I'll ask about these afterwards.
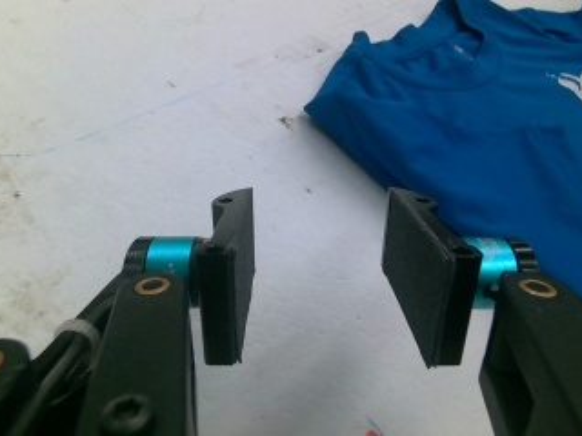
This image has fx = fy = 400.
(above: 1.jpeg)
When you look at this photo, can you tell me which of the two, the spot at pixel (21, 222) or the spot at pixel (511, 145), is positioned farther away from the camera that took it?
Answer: The spot at pixel (511, 145).
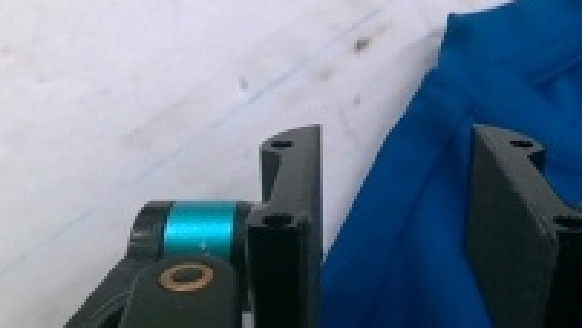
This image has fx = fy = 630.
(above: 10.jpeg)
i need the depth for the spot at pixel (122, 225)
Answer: About 124 mm.
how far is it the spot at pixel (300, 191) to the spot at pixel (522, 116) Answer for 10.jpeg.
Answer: About 72 mm.
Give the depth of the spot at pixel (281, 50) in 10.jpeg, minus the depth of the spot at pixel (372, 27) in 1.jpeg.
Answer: -126 mm.
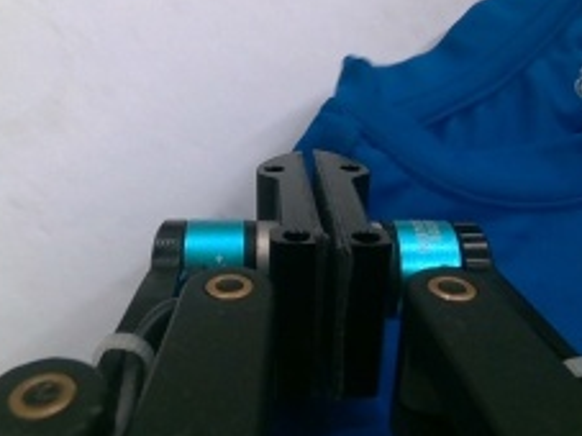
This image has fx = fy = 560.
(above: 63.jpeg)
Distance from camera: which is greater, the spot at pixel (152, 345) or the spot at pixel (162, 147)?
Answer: The spot at pixel (162, 147).
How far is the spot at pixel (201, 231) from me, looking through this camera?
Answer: About 88 mm.
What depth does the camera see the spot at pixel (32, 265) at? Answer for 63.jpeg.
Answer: About 123 mm.
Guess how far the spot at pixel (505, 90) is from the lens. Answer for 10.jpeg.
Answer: About 135 mm.
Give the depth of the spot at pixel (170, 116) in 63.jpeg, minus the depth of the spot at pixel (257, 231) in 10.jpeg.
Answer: 73 mm.
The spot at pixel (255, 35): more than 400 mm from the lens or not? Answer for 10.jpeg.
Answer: Nope.
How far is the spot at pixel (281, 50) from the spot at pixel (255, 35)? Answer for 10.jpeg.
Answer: About 7 mm.
